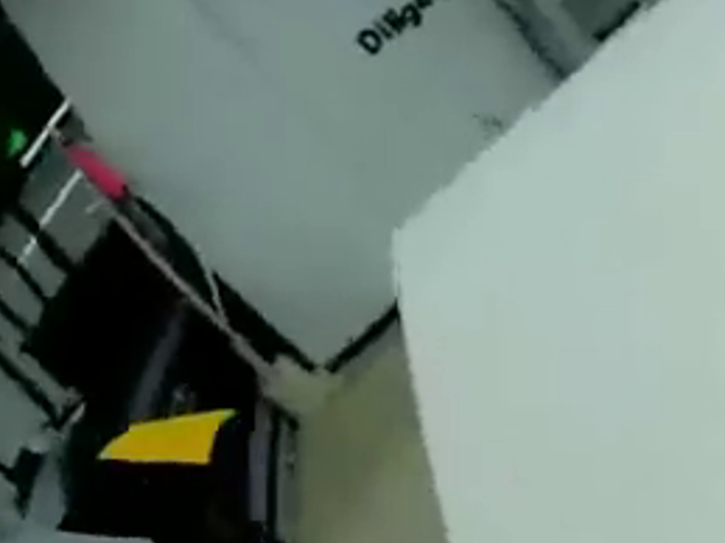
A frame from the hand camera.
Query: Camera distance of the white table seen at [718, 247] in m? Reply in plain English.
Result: The camera is separated from the white table seen at [718, 247] by 0.38 metres.
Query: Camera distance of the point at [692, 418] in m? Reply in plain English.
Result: The camera is separated from the point at [692, 418] by 0.31 metres.
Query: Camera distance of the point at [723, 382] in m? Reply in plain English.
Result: The camera is separated from the point at [723, 382] by 0.31 metres.
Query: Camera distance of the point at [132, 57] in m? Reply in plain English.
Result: The camera is separated from the point at [132, 57] by 2.25 metres.
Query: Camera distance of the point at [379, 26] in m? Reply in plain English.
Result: The camera is separated from the point at [379, 26] by 2.34 metres.
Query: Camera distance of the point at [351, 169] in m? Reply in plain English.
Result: The camera is separated from the point at [351, 169] by 2.47 metres.
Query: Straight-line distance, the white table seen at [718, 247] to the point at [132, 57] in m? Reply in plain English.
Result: The white table seen at [718, 247] and the point at [132, 57] are 2.39 metres apart.
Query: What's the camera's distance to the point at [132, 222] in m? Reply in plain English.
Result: The camera is separated from the point at [132, 222] by 2.32 metres.
